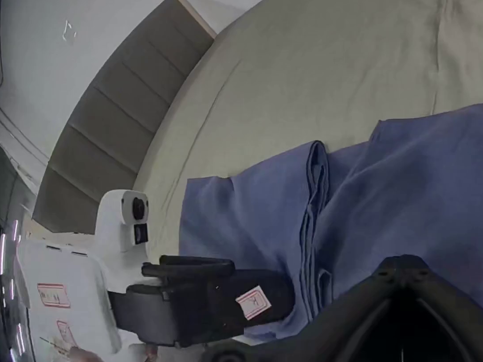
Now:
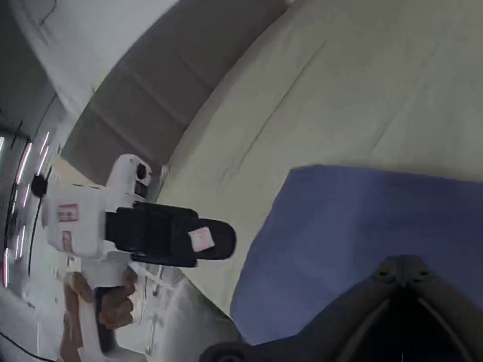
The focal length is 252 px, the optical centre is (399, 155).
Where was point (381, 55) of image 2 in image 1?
[274, 62]
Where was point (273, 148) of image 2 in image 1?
[199, 162]
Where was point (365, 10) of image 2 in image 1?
[268, 29]
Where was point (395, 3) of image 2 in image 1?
[291, 16]
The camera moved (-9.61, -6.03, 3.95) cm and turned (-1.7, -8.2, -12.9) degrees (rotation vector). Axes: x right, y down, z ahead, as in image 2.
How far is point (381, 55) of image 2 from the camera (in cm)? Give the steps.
In image 1: (274, 62)
Lens distortion: too large to triangulate
Depth by eye ≈ 38.2 cm
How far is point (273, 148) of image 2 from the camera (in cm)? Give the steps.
In image 1: (199, 162)
Lens distortion: too large to triangulate
Depth by eye ≈ 35.2 cm
